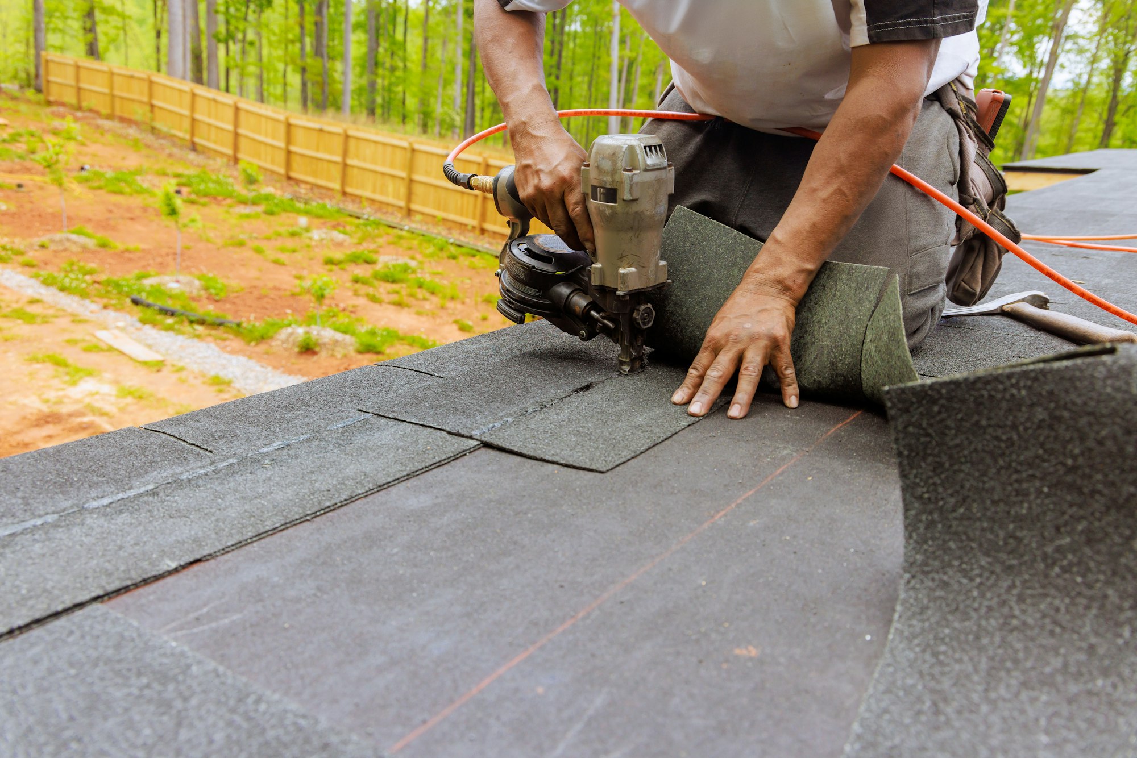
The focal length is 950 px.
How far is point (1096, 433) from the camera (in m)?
0.582
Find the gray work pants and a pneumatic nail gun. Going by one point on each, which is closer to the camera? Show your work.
Gray work pants: at (776, 171), depth ≈ 110.8 cm
Pneumatic nail gun: at (616, 257), depth ≈ 98.6 cm
Compare the depths: 98.6 < 110.8
Closer to the camera: pneumatic nail gun
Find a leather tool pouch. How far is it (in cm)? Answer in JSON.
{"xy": [976, 200], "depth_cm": 115.2}
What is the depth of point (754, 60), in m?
0.989
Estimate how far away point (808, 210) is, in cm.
94.8
